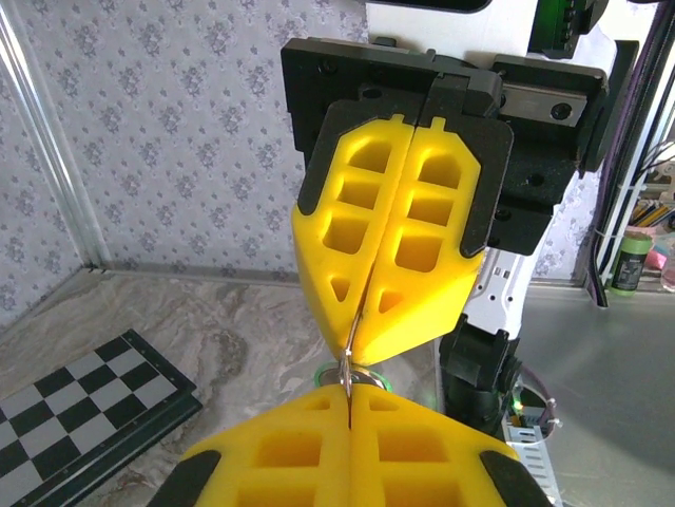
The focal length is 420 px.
Input: From this vantage point, how far off is pixel (44, 224)?
Output: About 801 millimetres
Input: From the viewpoint of this shot, is pixel (496, 51) under 250 millimetres away? (Y/N)
Output: Y
Input: Work out how far pixel (477, 436) is from pixel (171, 171).
Output: About 835 millimetres
Input: is the camera less than 30 millimetres away from pixel (477, 436)
(Y/N)
Output: N
Input: Quick sanity check: pixel (281, 418) more than 100 millimetres out from the camera? (Y/N)
Output: N
Input: How far back from the lens is pixel (616, 370)?
Output: About 600 millimetres
Input: How long would a straight line from pixel (496, 51) to pixel (616, 370) be?
Output: About 630 millimetres
Input: What depth would a depth sensor at the camera report for pixel (446, 252)?
Output: About 102 millimetres
